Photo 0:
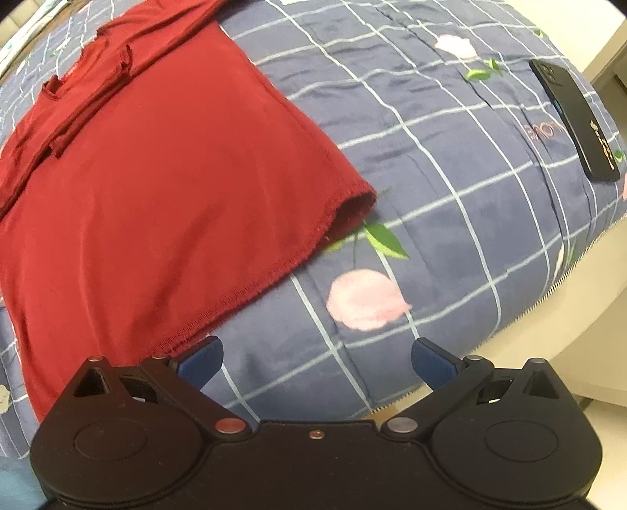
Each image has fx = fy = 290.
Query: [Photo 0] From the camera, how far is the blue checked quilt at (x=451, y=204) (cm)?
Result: 18.9 cm
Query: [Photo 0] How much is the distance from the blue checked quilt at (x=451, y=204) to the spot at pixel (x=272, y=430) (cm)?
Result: 18.8 cm
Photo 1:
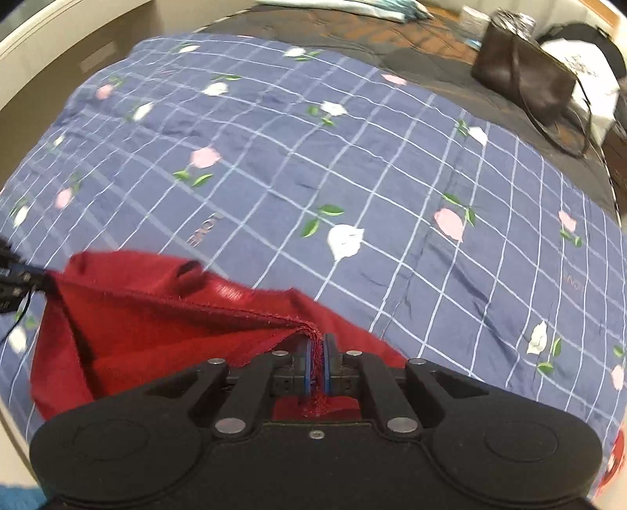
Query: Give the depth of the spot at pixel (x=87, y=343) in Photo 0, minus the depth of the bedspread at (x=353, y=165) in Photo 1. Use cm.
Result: -21.7 cm
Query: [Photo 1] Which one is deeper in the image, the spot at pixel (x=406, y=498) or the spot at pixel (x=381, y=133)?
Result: the spot at pixel (x=381, y=133)
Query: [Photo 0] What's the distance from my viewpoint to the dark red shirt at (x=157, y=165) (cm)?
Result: 20.7 cm
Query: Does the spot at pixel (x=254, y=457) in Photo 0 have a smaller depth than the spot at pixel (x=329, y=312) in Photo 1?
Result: yes
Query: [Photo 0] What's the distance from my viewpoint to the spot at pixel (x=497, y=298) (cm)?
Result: 18.9 cm
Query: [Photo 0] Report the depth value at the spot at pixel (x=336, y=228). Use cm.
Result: 18.7 cm
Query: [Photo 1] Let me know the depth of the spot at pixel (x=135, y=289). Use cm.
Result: 31.8 cm
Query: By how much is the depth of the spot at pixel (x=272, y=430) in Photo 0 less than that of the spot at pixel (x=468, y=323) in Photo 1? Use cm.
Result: 27.2 cm
